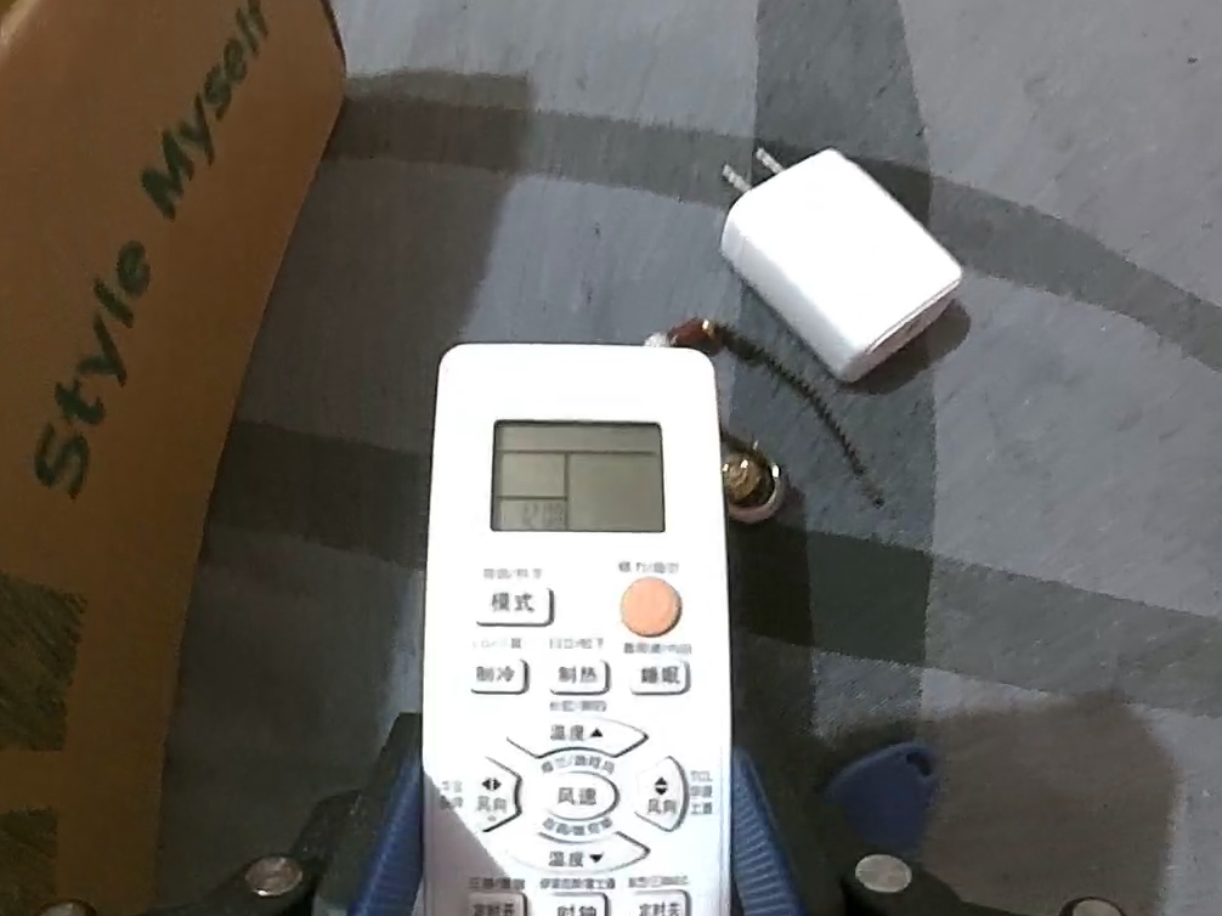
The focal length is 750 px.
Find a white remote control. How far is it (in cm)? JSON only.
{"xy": [576, 570], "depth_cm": 11.2}
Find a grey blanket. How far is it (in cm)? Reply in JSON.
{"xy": [1203, 570], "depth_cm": 15.8}
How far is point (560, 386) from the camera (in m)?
0.120
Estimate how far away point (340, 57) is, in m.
0.187
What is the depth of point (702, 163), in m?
0.191
